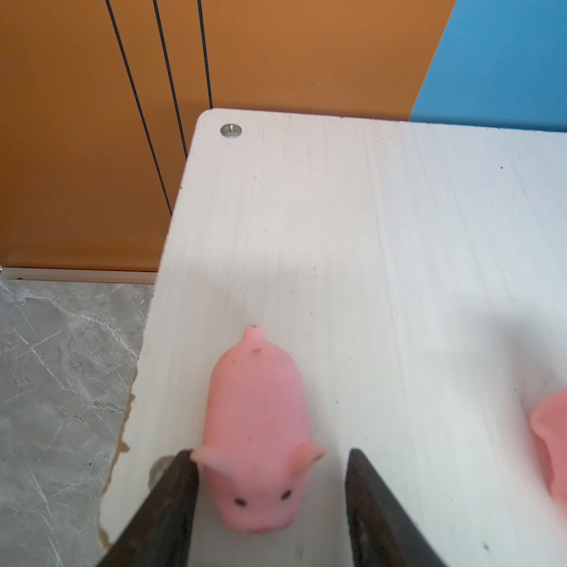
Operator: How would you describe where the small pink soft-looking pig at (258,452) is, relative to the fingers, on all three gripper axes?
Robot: left by 0.2 centimetres, up by 1.7 centimetres and back by 0.8 centimetres
